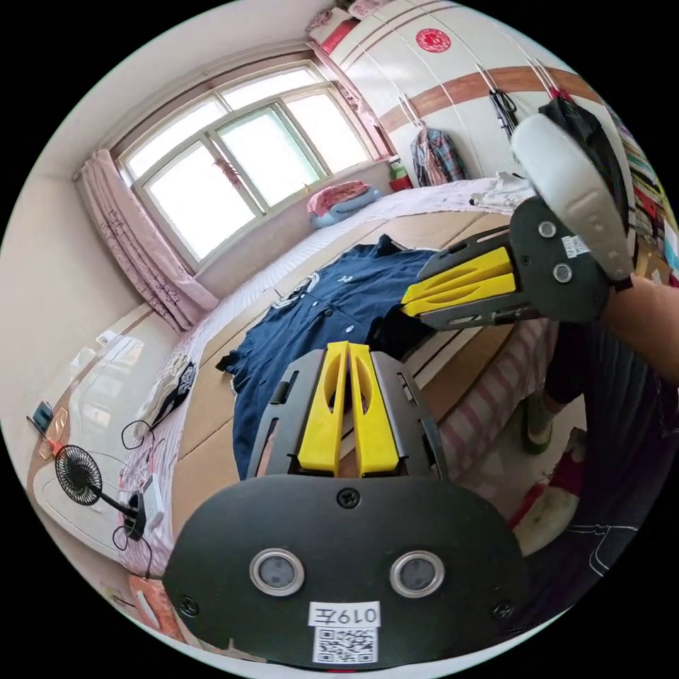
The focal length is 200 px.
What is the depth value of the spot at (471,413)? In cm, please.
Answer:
Maybe 27.4 cm.
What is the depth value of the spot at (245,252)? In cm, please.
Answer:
Maybe 253.1 cm.
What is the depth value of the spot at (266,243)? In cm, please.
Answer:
Maybe 259.1 cm.
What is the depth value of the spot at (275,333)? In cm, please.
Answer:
Maybe 74.7 cm.
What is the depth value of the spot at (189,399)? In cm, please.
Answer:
Maybe 84.0 cm.
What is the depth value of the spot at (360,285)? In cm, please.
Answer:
Maybe 64.7 cm.
